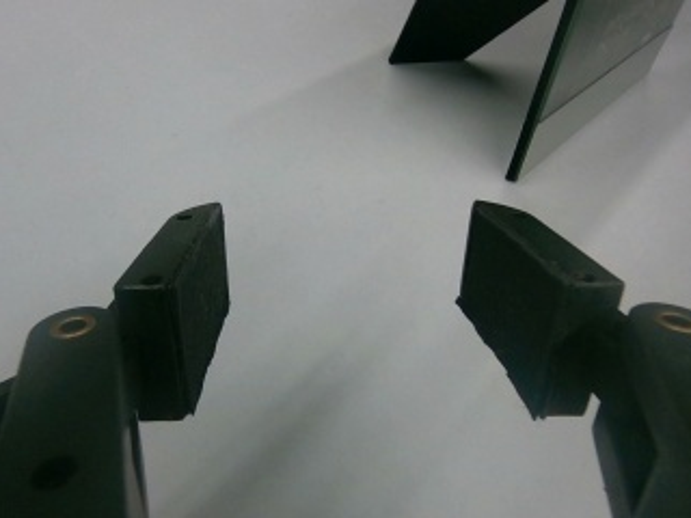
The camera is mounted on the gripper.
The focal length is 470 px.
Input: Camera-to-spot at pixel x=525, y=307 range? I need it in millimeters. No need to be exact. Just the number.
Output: 87
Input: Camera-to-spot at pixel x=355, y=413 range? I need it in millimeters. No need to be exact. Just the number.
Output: 141
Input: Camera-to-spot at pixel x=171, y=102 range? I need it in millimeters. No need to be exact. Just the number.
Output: 204
